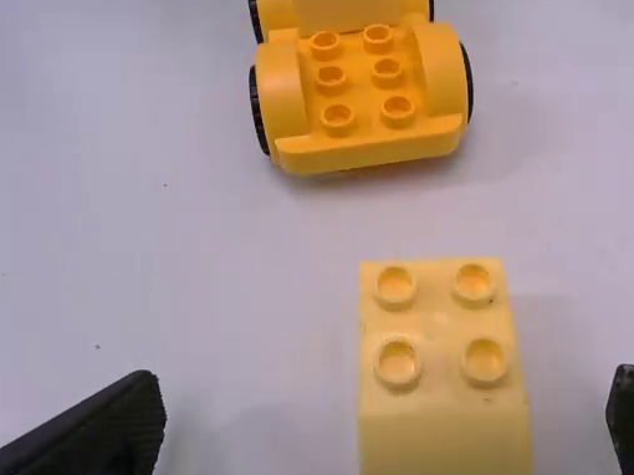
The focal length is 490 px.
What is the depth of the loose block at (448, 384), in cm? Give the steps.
Physical size ~ 3.0 cm
Edges: (359, 384), (523, 384)
Size in the image = 523 - 359 = 164 px
Depth = focal length * physical size / size in the image = 490 * 3.0 / 164 = 9.0 cm
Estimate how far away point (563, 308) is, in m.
0.124
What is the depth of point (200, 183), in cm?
15.0
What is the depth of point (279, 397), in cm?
11.3
